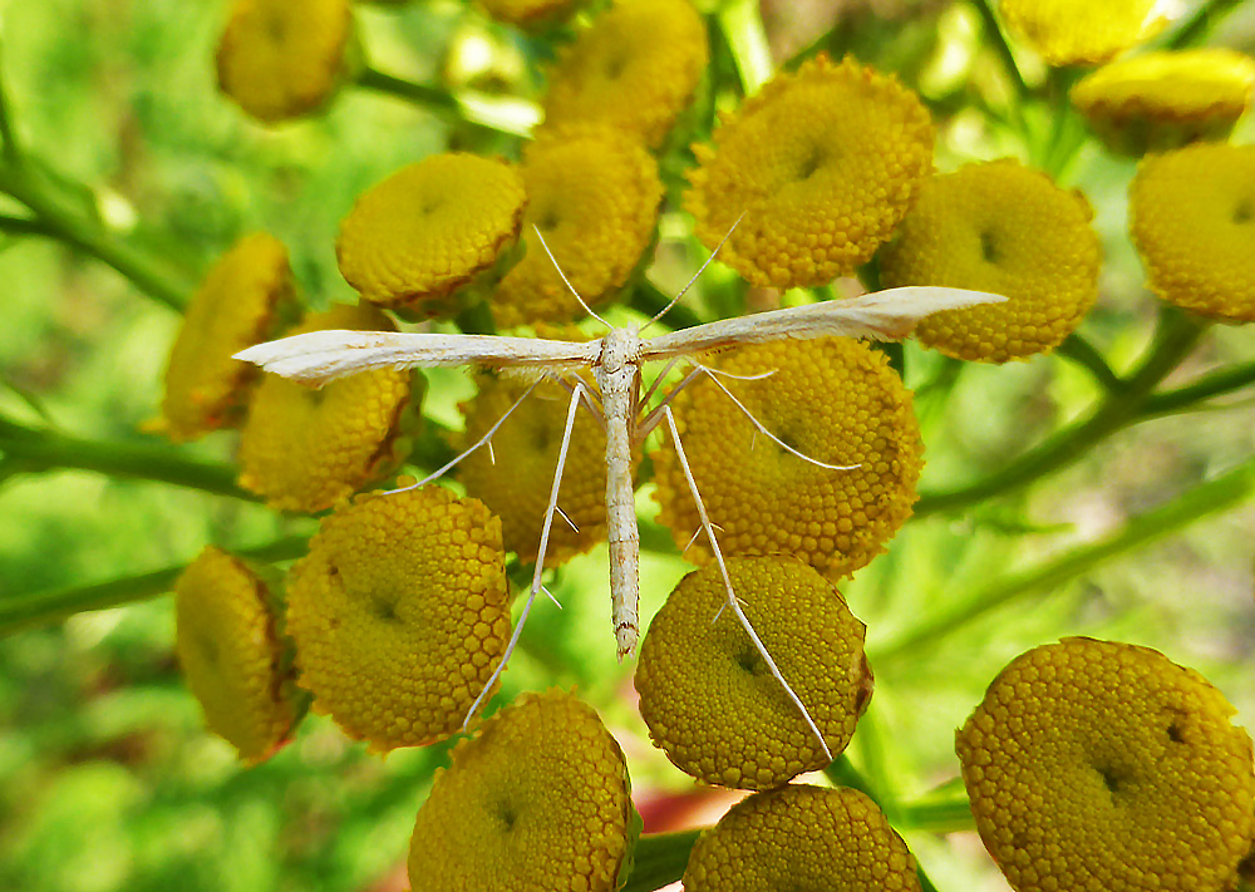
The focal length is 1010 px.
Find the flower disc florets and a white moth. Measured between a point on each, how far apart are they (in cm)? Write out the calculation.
Flower disc florets: pixel (781, 481), depth ≈ 3.2 cm
White moth: pixel (613, 407), depth ≈ 3.2 cm
Offset in the image plane ≈ 0.6 cm
Depth offset = 3.2 − 3.2 = 0.0 cm
Distance = √(offset in the image plane² + depth offset²) = √(0.6² + 0.0²) = 0.6 cm
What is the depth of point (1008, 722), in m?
0.03
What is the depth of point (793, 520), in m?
0.03
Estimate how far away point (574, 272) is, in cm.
3.6
